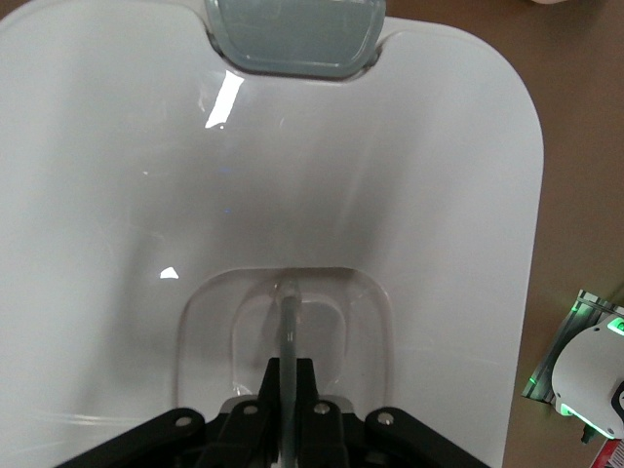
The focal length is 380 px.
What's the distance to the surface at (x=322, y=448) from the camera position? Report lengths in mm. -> 91 millimetres
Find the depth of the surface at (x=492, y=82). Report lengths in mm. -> 163 millimetres
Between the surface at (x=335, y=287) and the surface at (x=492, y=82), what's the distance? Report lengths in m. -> 0.115 metres
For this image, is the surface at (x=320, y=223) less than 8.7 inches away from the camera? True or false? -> true
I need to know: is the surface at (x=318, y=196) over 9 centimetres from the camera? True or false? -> true
